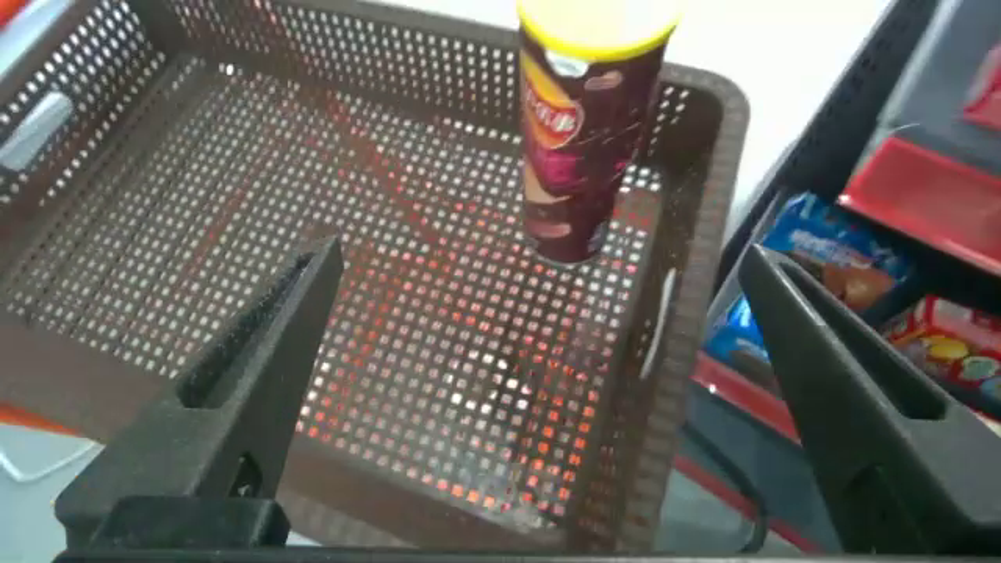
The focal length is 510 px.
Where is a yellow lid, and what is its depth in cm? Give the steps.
Position in the image: (596, 30)
Opposite edges: (529, 31), (670, 31)
Span in the image = 670 - 529 = 141 px
Real span ~ 5.3 cm
Depth = focal length * real span / span in the image = 510 * 5.3 / 141 = 19.2 cm
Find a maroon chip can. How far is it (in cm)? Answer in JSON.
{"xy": [588, 78], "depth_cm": 20.6}
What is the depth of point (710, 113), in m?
0.34
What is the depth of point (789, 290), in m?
0.11
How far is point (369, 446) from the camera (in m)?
0.33
